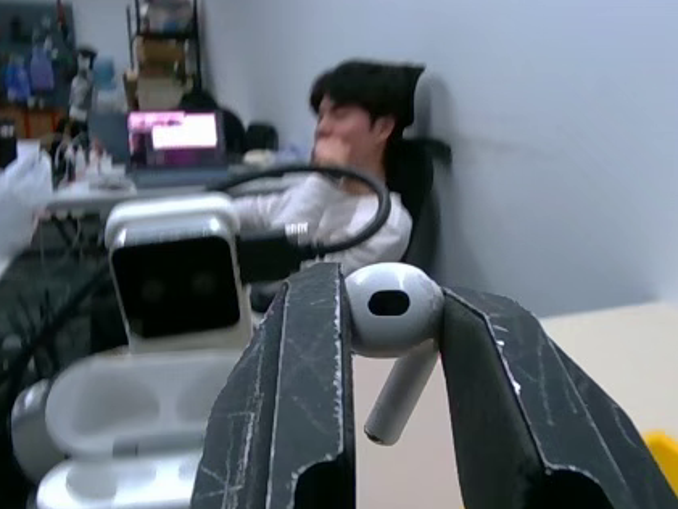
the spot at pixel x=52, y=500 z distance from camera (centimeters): 14
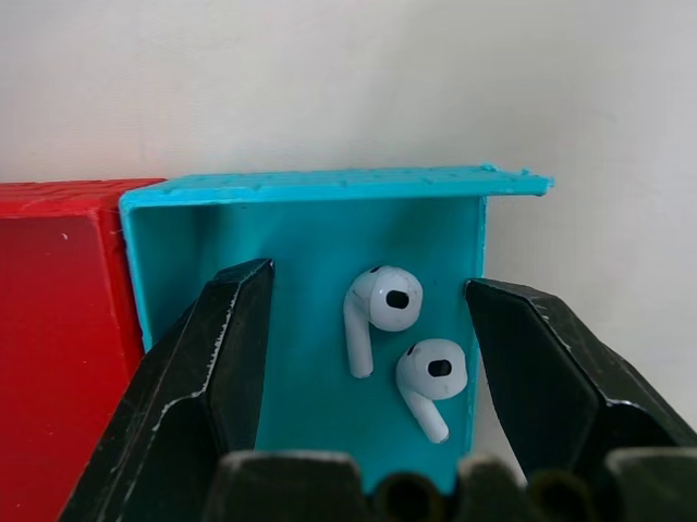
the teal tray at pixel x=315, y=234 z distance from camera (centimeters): 11
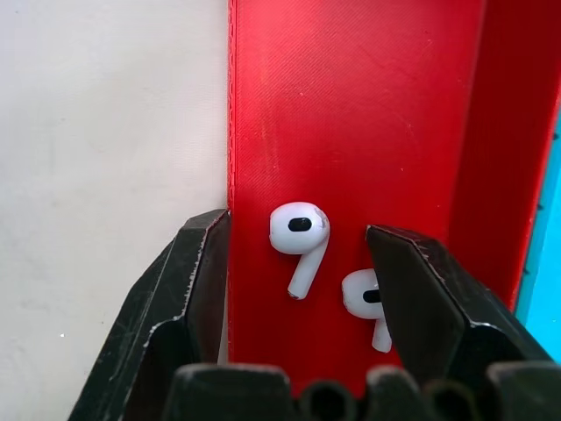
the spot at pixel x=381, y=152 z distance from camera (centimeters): 10
